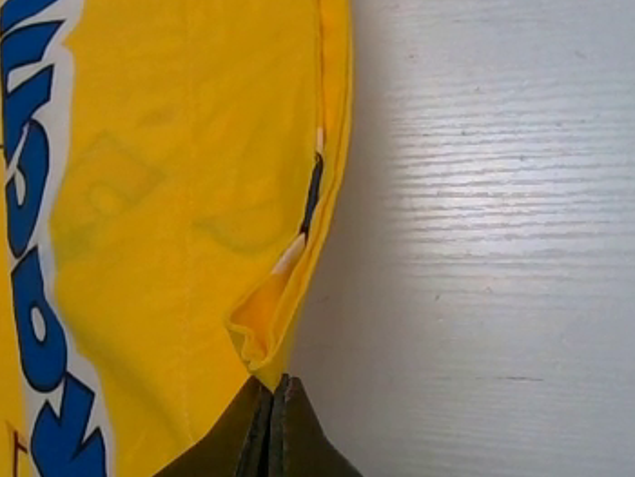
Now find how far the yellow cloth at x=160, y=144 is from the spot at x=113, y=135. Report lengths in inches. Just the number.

0.8

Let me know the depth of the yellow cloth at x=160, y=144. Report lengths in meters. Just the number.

0.273

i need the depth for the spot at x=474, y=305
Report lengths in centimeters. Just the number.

25.9

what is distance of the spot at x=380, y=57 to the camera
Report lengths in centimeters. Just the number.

28.1

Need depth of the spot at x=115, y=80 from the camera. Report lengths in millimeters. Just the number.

287

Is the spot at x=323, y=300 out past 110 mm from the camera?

yes

